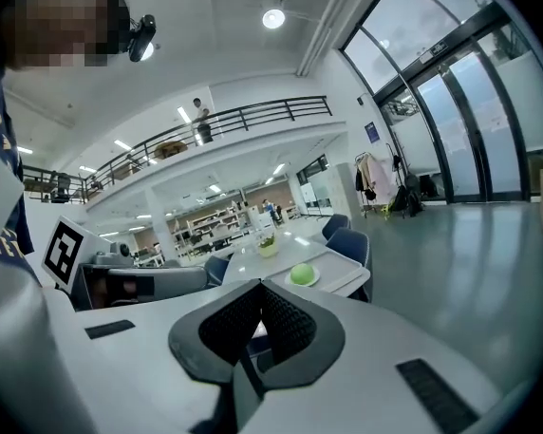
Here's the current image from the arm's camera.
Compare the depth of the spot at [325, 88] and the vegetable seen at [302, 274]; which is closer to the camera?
vegetable seen at [302, 274]
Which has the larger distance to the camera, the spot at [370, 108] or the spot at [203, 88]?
spot at [203, 88]
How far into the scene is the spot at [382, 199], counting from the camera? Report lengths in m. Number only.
3.07
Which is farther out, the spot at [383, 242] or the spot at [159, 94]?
spot at [159, 94]
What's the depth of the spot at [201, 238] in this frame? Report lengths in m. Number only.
3.34
